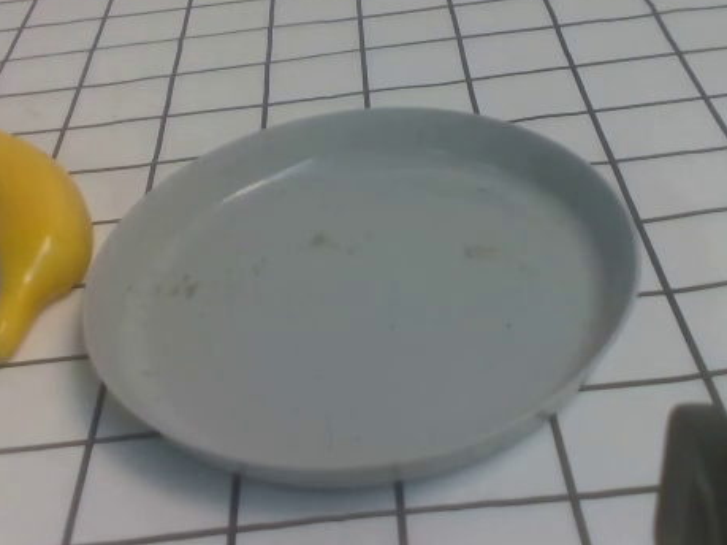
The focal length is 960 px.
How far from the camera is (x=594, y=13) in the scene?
483mm

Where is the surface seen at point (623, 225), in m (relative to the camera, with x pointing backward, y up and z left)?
(-0.329, 0.016, -0.089)

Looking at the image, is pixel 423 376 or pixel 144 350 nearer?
pixel 423 376

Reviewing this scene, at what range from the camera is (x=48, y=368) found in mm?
335

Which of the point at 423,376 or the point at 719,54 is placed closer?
the point at 423,376

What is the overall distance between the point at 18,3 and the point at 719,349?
452mm

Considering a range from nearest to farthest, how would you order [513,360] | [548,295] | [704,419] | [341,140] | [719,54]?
[704,419], [513,360], [548,295], [341,140], [719,54]

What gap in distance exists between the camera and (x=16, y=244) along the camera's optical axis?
0.351m

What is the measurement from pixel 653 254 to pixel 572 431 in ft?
0.287

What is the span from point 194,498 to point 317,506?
0.038 metres

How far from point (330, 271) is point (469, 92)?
0.135 m

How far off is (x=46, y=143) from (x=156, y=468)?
8.37 inches

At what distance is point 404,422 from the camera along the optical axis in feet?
0.966

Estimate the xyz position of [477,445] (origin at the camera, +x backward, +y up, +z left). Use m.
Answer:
(-0.269, -0.049, -0.032)

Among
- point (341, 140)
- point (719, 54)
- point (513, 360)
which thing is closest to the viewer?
point (513, 360)

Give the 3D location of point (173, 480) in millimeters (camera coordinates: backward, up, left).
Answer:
(-291, -63, 58)

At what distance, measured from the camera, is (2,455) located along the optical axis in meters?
0.307

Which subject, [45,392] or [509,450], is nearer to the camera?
[509,450]

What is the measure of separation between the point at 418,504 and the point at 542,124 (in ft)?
0.662

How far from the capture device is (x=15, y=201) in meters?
0.364

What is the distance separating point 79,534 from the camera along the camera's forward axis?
28.0 cm

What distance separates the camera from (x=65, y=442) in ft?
1.009

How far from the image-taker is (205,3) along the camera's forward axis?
54.6 cm
